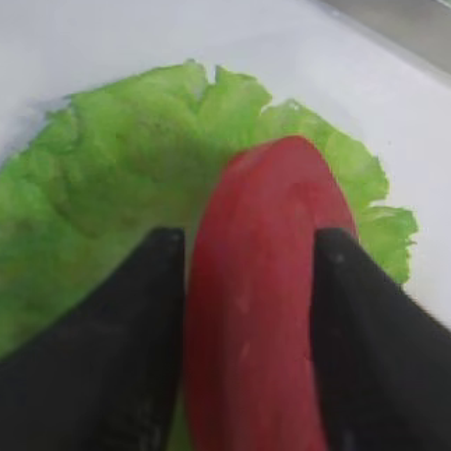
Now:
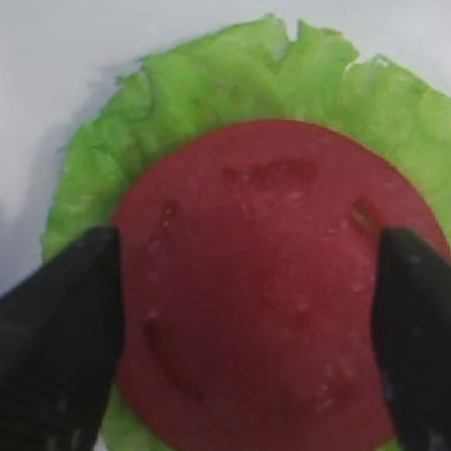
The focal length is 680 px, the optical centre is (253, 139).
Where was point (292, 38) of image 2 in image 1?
[211, 81]
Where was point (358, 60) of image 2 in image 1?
[271, 103]
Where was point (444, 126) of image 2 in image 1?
[349, 165]
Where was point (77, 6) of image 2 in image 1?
[13, 44]
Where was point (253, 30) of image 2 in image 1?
[175, 72]
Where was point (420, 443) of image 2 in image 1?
on the gripper
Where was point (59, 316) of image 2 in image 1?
on the gripper
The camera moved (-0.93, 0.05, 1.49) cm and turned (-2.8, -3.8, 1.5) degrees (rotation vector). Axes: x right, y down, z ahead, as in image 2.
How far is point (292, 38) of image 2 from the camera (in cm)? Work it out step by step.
Same point in image 1: (211, 81)
Lens distortion: small
Without the rotation = (211, 81) rotated by (2.8, 3.8, -1.5) degrees = (254, 48)
Parallax in x = 254 − 292 = -38 px
Pixels from centre = 254 − 253 = 1 px
Depth = (focal length × move right − pixels from centre × move ahead) / parallax = (680 × (-0.93) − 1 × 1.49) / (-38) = (-632.4 − 1.49) / (-38) = -633.89 / (-38) = 16.7 cm
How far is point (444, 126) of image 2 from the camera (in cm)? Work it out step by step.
Same point in image 1: (349, 165)
Lens distortion: small
Without the rotation = (349, 165) rotated by (2.8, 3.8, -1.5) degrees = (396, 129)
Parallax in x = 396 − 444 = -48 px
Pixels from centre = 396 − 253 = 143 px
Depth = (focal length × move right − pixels from centre × move ahead) / parallax = (680 × (-0.93) − 143 × 1.49) / (-48) = (-632.4 − 213.07) / (-48) = -845.47 / (-48) = 17.6 cm
